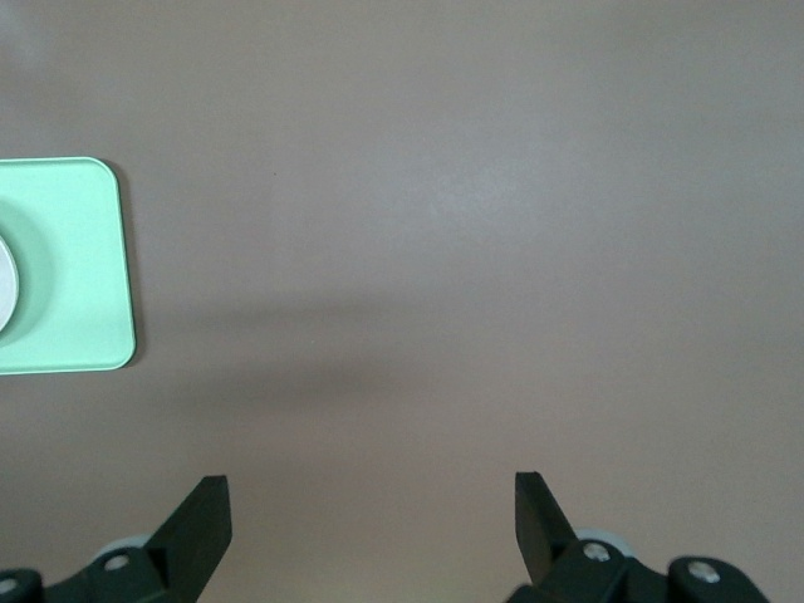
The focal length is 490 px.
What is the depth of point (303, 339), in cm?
63.0
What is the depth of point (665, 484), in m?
0.667
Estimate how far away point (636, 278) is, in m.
0.628
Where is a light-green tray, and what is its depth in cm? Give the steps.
Position in the image: (70, 323)
Edge pixels: (67, 158), (67, 371)
Size in pixels = 371 - 158 = 213 px
Physical size ≈ 26.8 cm
Distance from the camera = focal length * physical size / size in pixels = 490 * 26.8 / 213 = 61.7 cm
